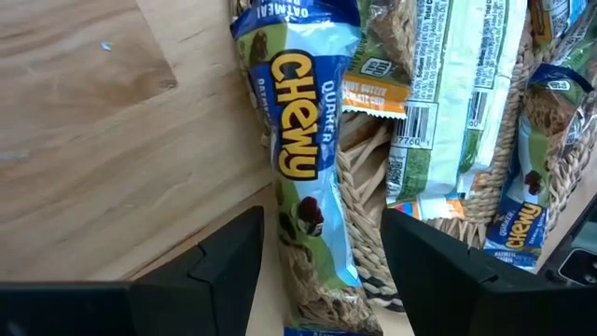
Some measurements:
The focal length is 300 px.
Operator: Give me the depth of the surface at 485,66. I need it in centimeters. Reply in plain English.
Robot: In camera coordinates, the surface at 485,66 has a depth of 14.2 cm.
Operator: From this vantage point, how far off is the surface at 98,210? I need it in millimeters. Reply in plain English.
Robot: The surface at 98,210 has a depth from the camera of 86 mm.
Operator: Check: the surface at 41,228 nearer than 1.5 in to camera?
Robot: nope
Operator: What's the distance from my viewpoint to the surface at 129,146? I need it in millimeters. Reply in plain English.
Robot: Looking through the camera, the surface at 129,146 is about 87 mm away.
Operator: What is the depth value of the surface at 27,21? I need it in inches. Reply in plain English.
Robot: In this image, the depth of the surface at 27,21 is roughly 2.8 in.
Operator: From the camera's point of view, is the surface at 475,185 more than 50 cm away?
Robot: nope
